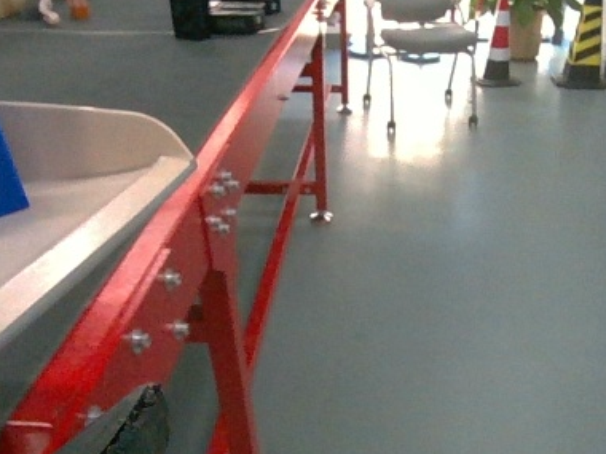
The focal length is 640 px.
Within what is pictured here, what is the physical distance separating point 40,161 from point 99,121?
4.1 cm

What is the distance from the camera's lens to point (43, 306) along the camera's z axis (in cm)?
26.5

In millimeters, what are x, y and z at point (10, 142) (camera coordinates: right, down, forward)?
(-163, -47, 379)

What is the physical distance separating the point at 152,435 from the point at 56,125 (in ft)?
1.051

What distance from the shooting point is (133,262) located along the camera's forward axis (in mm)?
584

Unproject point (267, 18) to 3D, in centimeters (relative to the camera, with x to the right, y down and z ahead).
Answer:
(-8.4, -51.3, 161.7)

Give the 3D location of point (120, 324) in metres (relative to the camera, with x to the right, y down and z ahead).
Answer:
(-0.139, 0.076, 0.503)

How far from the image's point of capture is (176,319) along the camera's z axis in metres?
0.583

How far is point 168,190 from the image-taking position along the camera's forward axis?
14.12 inches

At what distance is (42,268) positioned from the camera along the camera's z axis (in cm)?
27.7

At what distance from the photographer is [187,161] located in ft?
1.274

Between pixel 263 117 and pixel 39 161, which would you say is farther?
pixel 263 117

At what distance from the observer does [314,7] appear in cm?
184.8

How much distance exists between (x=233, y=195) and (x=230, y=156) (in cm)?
6.6

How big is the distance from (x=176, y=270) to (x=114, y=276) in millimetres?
66

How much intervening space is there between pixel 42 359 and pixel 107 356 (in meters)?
0.045

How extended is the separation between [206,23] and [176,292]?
967 millimetres

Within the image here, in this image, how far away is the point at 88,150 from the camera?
15.07 inches

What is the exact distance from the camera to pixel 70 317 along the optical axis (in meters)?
0.512
